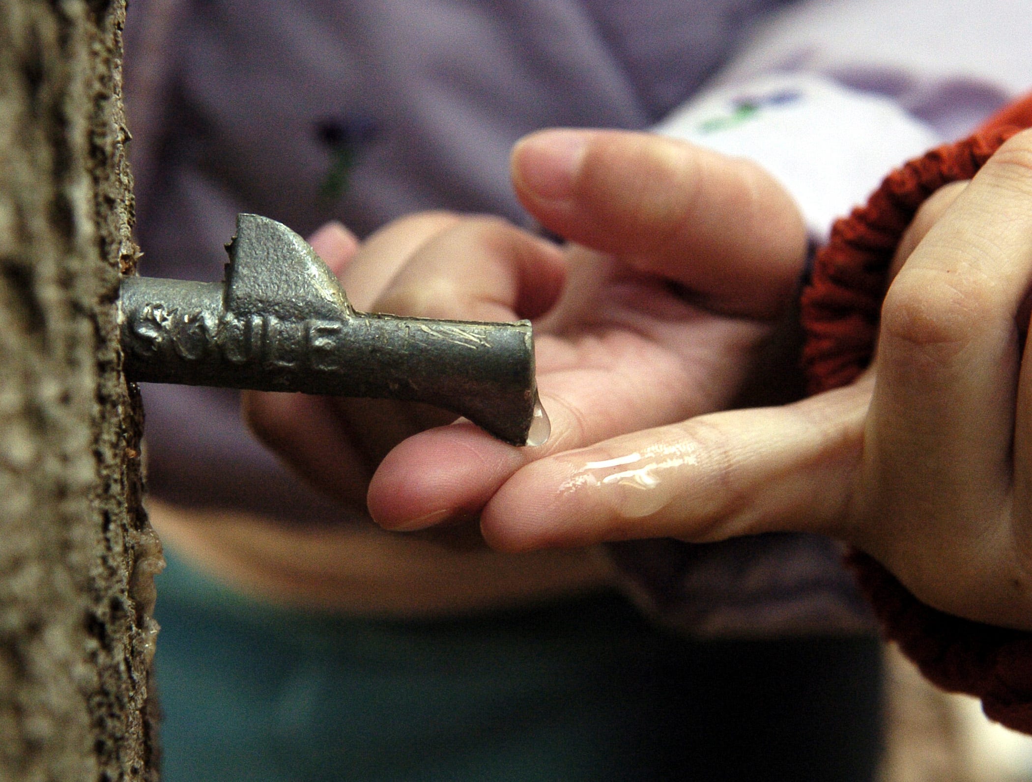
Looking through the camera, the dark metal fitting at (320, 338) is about 18.8 centimetres away.
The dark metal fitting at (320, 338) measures 1.7 centimetres across.
